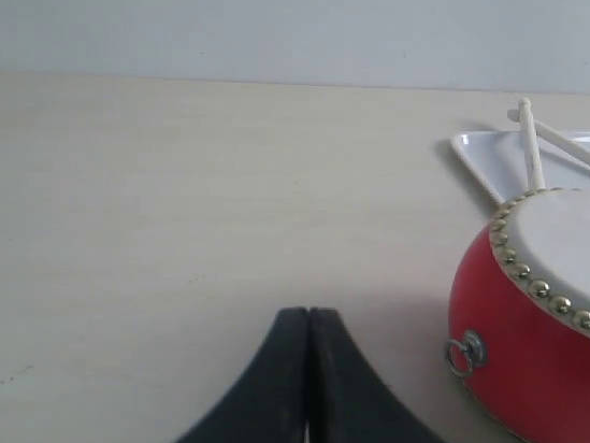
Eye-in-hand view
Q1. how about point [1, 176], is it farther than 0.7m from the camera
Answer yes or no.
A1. no

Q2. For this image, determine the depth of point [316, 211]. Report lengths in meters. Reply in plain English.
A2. The distance from the camera to point [316, 211] is 0.454m.

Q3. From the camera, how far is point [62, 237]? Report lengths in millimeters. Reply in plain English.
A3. The range from the camera to point [62, 237] is 402mm.

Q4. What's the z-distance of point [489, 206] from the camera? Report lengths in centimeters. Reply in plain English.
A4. In this image, the depth of point [489, 206] is roughly 48.1cm.

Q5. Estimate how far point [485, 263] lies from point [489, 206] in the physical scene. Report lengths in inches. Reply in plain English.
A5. The estimated distance from point [485, 263] to point [489, 206] is 8.7in.

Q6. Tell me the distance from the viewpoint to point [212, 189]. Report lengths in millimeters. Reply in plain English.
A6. The depth of point [212, 189] is 467mm.

